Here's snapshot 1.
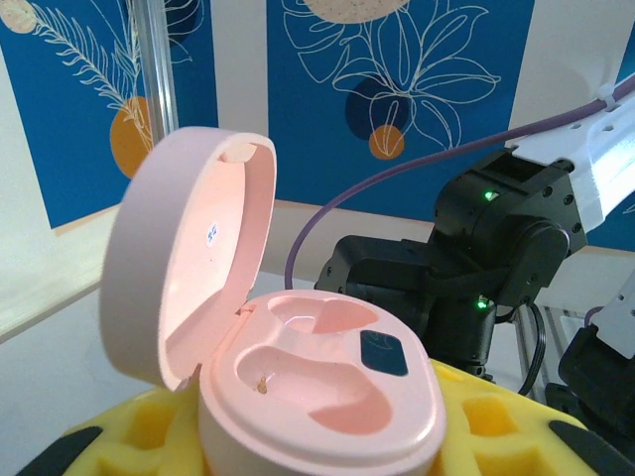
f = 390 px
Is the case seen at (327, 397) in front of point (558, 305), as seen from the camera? Yep
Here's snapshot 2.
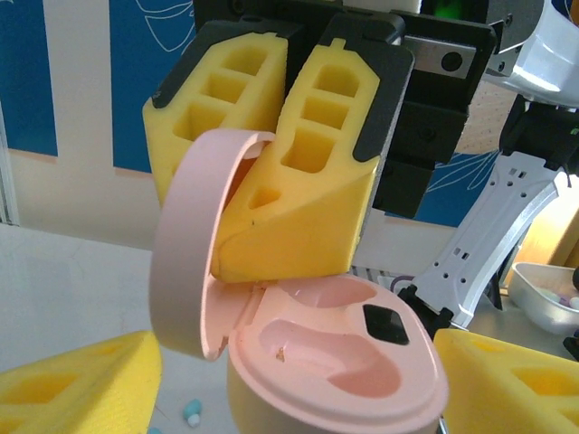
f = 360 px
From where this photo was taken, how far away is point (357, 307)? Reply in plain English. Depth: 76 mm.
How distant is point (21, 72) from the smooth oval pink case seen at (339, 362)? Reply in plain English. 809 mm or so.
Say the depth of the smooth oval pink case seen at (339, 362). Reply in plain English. Approximately 67 mm.
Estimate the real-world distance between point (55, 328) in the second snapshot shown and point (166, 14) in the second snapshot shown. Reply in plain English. My estimate is 511 mm.
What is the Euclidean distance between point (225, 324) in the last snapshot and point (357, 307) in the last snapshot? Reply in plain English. approx 28 mm
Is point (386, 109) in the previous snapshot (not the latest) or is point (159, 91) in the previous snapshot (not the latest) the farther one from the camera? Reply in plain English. Point (159, 91) in the previous snapshot (not the latest) is farther.
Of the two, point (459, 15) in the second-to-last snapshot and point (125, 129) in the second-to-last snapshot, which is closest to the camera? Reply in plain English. Point (459, 15) in the second-to-last snapshot is closest.
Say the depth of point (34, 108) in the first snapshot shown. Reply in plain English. It's 576 mm away.
